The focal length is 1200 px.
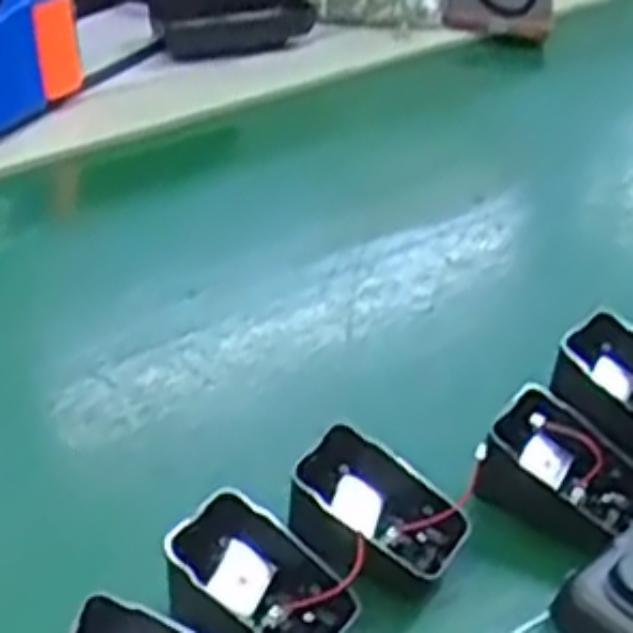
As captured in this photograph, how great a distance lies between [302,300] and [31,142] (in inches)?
8.84

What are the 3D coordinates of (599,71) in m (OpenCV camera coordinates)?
(0.280, -0.240, 1.287)

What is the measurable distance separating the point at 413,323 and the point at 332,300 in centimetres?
4.4

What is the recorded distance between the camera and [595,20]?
3.971 ft

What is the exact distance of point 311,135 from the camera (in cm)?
95.2

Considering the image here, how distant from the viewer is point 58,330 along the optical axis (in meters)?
0.839

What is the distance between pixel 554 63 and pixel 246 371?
2.675ft

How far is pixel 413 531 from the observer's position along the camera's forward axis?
47.4 centimetres

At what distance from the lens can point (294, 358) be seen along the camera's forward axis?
0.585 metres

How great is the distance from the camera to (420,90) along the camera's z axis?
3.087 ft

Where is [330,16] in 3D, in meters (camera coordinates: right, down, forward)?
(0.007, -0.211, 0.901)

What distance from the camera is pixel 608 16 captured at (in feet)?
3.918

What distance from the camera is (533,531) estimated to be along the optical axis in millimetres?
504

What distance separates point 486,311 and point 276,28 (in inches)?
12.13

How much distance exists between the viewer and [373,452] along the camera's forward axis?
19.13 inches

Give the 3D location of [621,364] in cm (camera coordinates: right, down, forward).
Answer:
(13.9, 2.4, 57.0)
